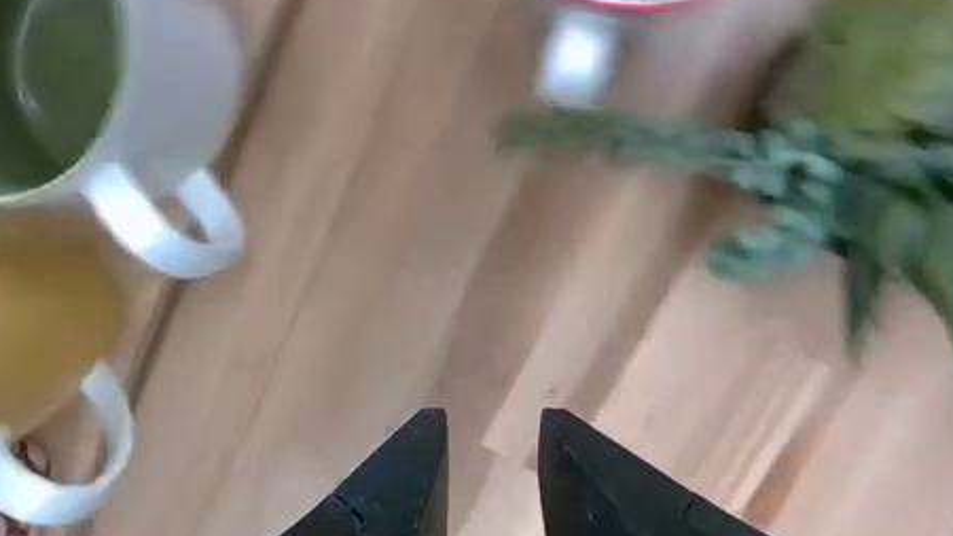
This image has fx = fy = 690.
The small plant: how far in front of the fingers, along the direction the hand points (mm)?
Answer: 139
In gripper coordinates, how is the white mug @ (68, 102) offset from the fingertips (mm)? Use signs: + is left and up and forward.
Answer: 163, 45, 197
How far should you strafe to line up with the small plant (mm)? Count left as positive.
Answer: -154
